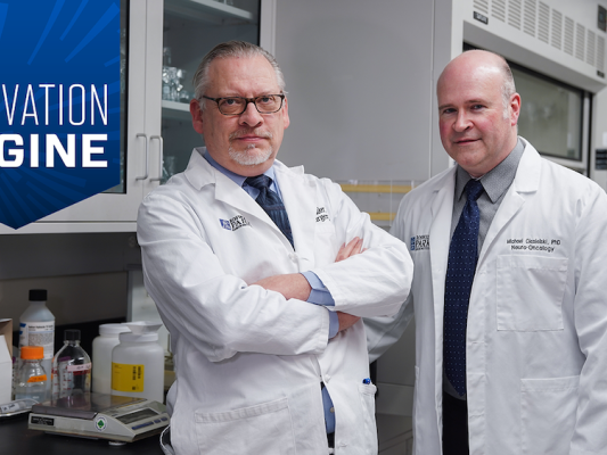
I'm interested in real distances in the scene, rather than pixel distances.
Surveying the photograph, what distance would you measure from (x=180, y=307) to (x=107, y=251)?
1130mm

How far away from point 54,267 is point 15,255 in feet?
0.47

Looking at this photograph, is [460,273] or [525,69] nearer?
[460,273]

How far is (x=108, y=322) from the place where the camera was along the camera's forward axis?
2.45 meters

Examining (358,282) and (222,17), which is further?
(222,17)

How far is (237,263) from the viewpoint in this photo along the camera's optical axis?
1.52m

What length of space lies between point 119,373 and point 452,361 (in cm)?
89

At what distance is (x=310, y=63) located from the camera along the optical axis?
7.93ft

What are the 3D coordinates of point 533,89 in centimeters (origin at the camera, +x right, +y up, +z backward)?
(103, 62, -309)

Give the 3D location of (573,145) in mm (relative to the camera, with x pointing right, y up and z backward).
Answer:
(1385, 424, -3551)

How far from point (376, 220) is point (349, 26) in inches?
26.3

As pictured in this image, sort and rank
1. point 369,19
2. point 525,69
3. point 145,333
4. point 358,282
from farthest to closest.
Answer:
point 525,69, point 369,19, point 145,333, point 358,282

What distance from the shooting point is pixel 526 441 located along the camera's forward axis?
1632mm

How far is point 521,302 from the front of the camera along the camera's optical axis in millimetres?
1648

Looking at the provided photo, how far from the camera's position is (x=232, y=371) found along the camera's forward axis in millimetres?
1456

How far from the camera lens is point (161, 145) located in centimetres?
204

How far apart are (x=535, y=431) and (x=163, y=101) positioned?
138 centimetres

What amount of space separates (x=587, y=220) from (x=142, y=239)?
1.02m

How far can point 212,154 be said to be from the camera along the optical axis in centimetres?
161

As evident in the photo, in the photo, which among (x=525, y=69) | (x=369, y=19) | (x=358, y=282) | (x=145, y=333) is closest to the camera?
(x=358, y=282)

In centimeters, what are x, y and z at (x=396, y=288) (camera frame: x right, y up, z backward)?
(21, -14, -156)

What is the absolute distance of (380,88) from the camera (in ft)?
7.48
